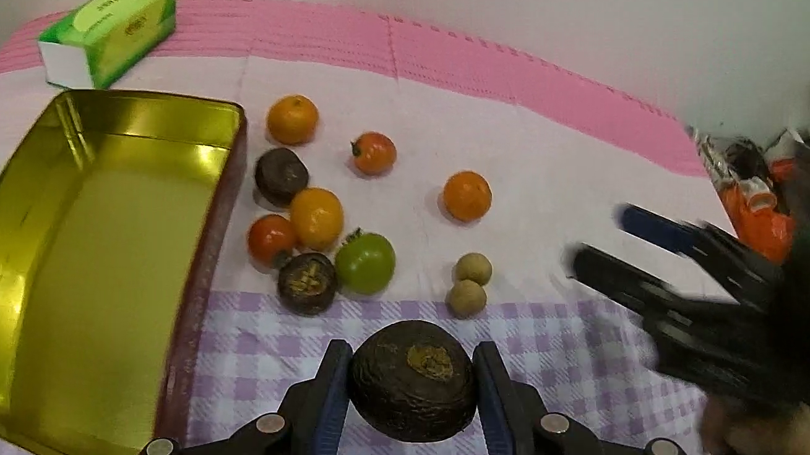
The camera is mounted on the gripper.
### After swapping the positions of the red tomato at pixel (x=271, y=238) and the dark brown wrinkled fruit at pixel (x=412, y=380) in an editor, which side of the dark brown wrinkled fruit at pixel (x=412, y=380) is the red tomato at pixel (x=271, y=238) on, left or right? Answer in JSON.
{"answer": "right"}

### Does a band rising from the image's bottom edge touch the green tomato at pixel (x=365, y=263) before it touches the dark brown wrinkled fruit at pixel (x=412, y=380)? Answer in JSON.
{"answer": "no"}

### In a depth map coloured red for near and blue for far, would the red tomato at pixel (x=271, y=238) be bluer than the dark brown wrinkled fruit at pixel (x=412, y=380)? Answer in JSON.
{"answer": "yes"}

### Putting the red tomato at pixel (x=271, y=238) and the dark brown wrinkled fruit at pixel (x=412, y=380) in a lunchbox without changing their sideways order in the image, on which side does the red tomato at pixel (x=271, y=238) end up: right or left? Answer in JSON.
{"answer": "left"}

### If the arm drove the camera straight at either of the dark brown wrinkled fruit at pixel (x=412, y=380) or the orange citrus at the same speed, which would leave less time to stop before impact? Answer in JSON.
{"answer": "the dark brown wrinkled fruit"}

